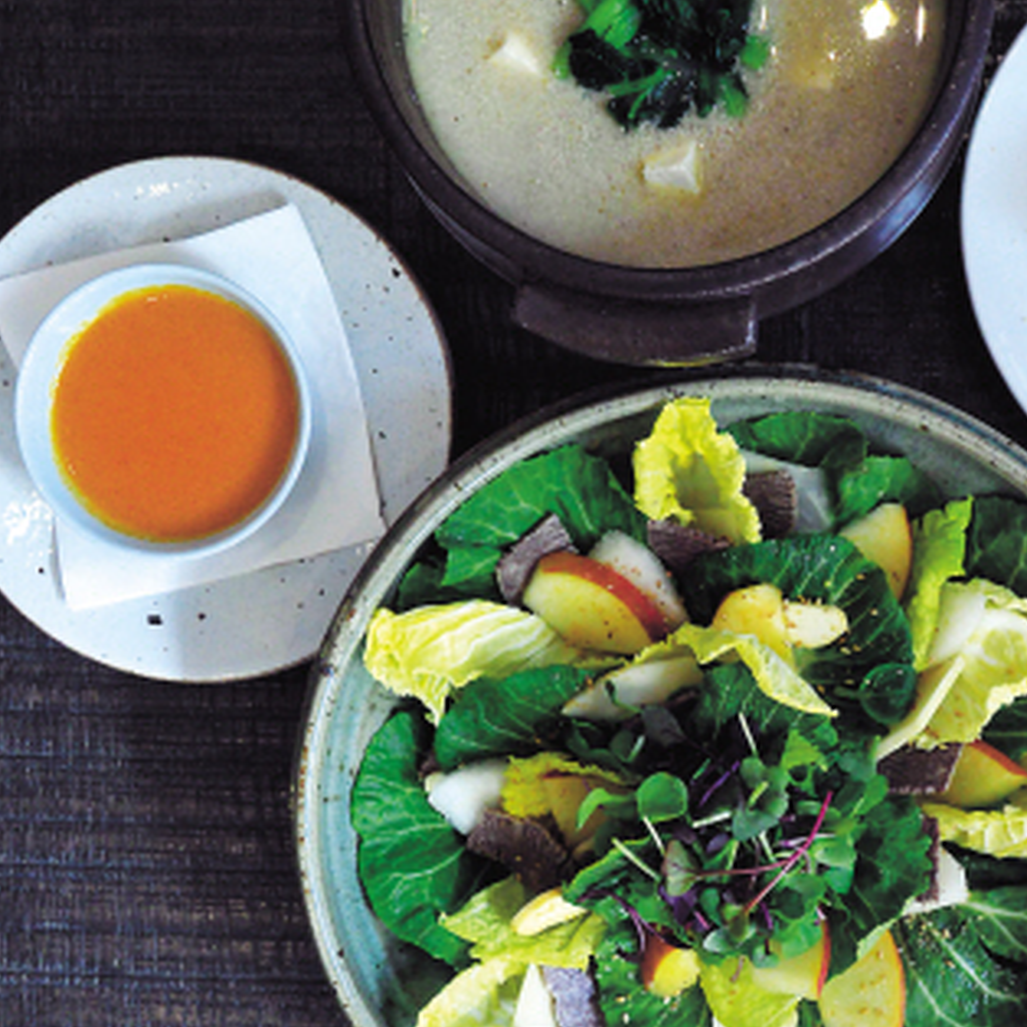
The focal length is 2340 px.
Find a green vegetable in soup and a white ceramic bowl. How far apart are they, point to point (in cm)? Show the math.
Green vegetable in soup: at (665, 14), depth ~ 73.0 cm
White ceramic bowl: at (50, 367), depth ~ 78.2 cm
Gap in the image plane ~ 23.4 cm
Depth gap = 78.2 - 73.0 = 5.2 cm
Straight-line distance = sqrt(gap in the image plane**2 + depth gap**2) = sqrt(23.4**2 + 5.2**2) = 24.0 cm
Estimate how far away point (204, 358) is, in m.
0.785
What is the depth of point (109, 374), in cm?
78.5
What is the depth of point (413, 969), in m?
0.762
